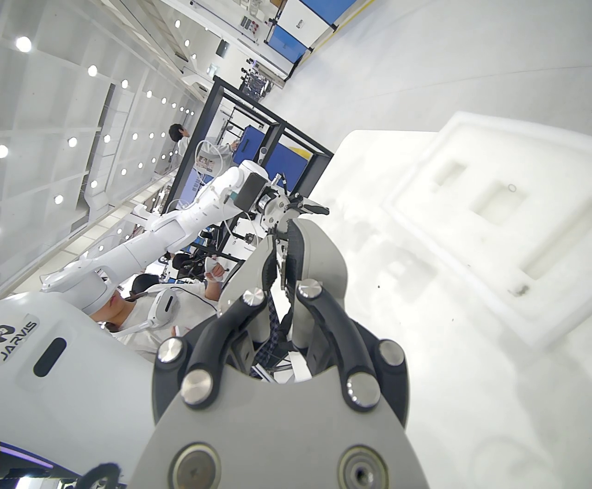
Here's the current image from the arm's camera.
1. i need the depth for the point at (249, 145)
Around 2042 millimetres.
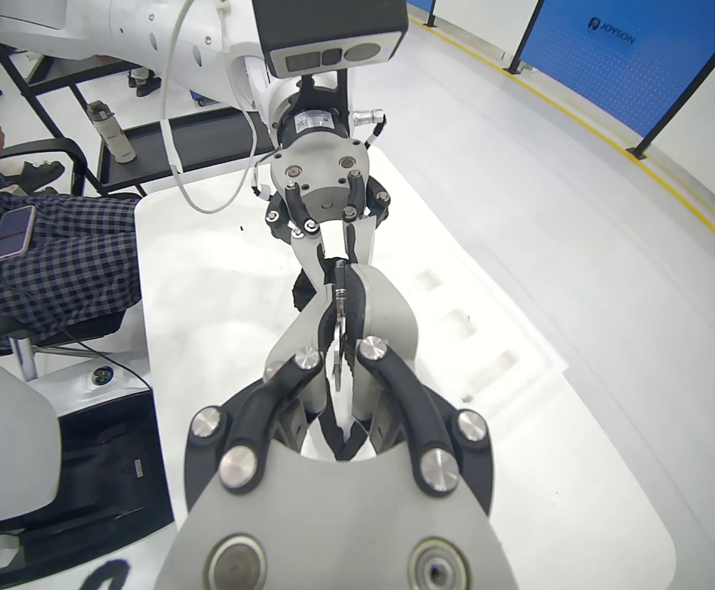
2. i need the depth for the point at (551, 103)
Around 2271 millimetres.
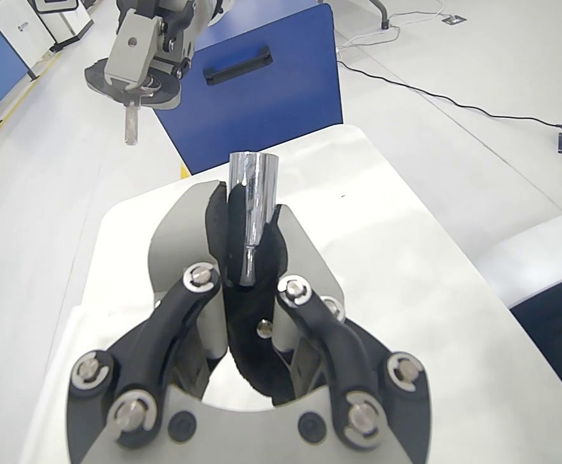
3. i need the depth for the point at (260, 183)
Around 121 millimetres.
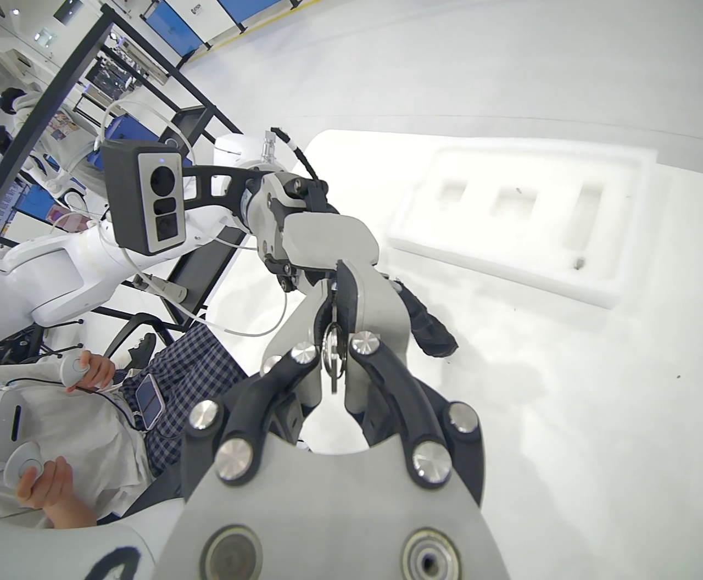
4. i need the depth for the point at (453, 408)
Around 70 millimetres.
